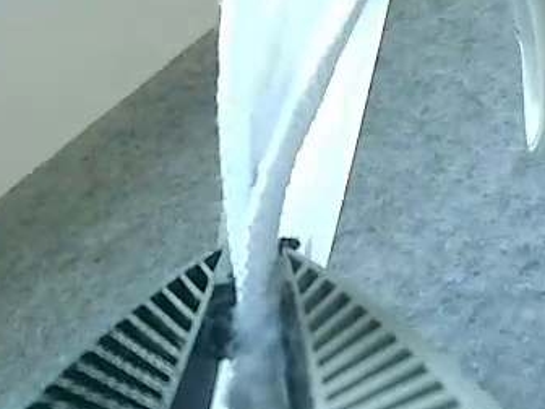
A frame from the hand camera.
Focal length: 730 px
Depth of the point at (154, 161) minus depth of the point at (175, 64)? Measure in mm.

-79

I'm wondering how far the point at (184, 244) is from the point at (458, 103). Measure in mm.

166

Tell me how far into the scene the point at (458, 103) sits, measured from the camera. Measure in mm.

396

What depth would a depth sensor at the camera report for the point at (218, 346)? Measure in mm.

124

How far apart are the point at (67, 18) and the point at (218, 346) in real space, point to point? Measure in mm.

404

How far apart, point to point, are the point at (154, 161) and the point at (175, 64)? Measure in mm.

111

